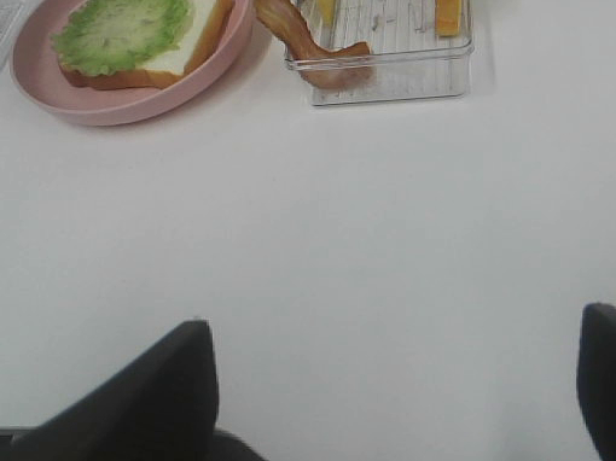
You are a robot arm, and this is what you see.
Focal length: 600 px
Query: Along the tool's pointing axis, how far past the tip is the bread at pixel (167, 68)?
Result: About 378 mm
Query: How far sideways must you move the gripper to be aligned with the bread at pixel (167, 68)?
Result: Left by 162 mm
